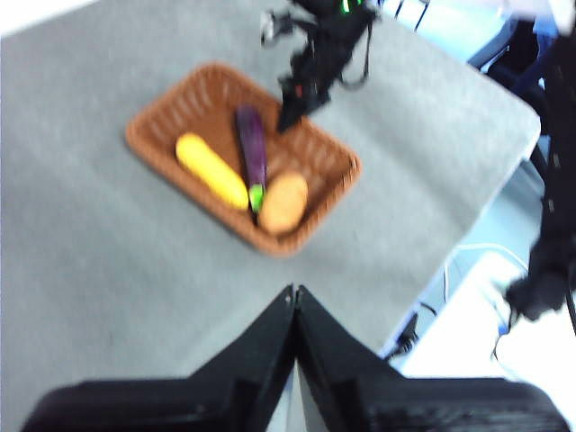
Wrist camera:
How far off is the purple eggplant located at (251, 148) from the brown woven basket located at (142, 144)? Around 6.1 inches.
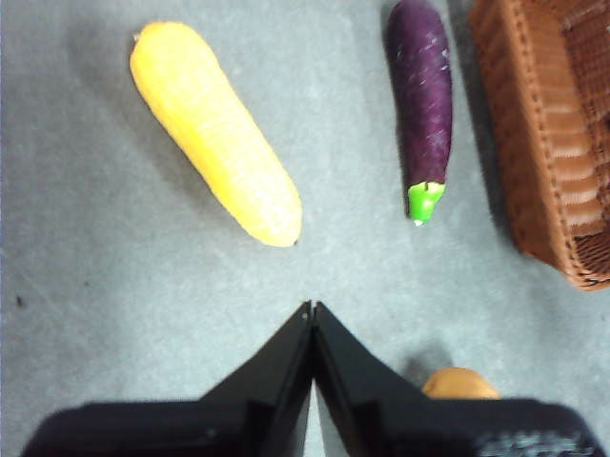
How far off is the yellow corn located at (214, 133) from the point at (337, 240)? Around 4.3 inches.
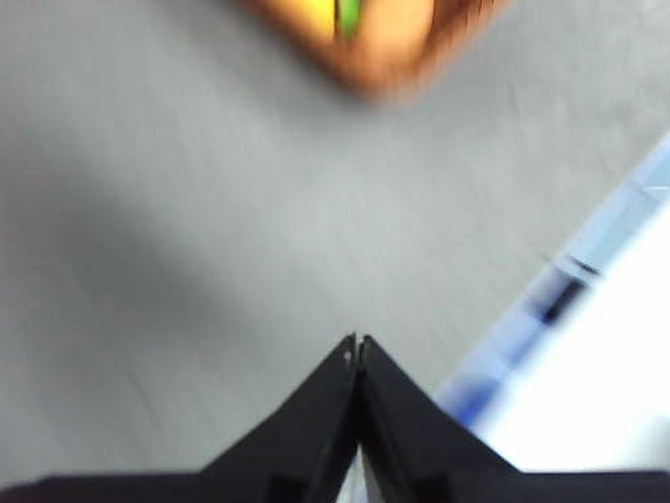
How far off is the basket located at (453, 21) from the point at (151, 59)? Around 10.7 inches.
